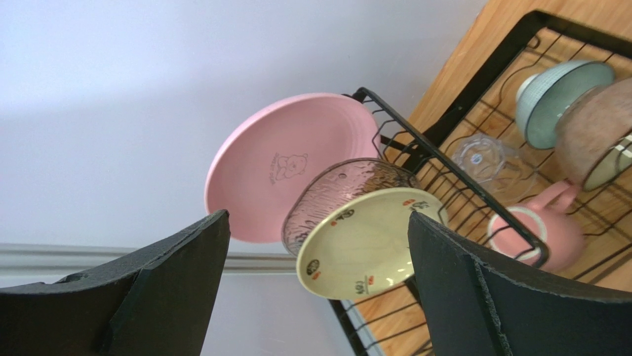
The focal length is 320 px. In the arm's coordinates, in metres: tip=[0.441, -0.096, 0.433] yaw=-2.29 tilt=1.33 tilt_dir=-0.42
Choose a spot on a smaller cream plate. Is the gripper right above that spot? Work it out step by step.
Smaller cream plate: pixel (367, 241)
Going straight down, the gripper lands at: (571, 263)
Gap right in the picture ≈ -0.103 m
Gap up in the picture ≈ 0.014 m
Picture right, in the arm's axes = (cos(yaw), sin(yaw)) = (cos(-2.29), sin(-2.29)) = (-0.659, -0.752)
Picture up, in the arm's axes = (-sin(yaw), cos(yaw)) = (0.752, -0.659)
Move = gap right · picture right + gap up · picture up = -0.103 · (-0.659, -0.752) + 0.014 · (0.752, -0.659) = (0.078, 0.068) m
Target = tip + move = (0.441, -0.096) + (0.078, 0.068) = (0.519, -0.028) m
Length of the move = √(0.078² + 0.068²) = 0.103 m
Lined up (within 0.02 m)? 0.103 ≥ 0.02, so no
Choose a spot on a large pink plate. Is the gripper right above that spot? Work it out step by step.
Large pink plate: pixel (286, 159)
Going straight down, the gripper lands at: (571, 263)
Gap right in the picture ≈ -0.155 m
Gap up in the picture ≈ 0.100 m
Picture right, in the arm's axes = (cos(yaw), sin(yaw)) = (cos(-2.29), sin(-2.29)) = (-0.659, -0.752)
Picture up, in the arm's axes = (-sin(yaw), cos(yaw)) = (0.752, -0.659)
Move = gap right · picture right + gap up · picture up = -0.155 · (-0.659, -0.752) + 0.100 · (0.752, -0.659) = (0.177, 0.051) m
Target = tip + move = (0.441, -0.096) + (0.177, 0.051) = (0.618, -0.045) m
Length of the move = √(0.177² + 0.051²) = 0.184 m
Lined up (within 0.02 m)? 0.184 ≥ 0.02, so no
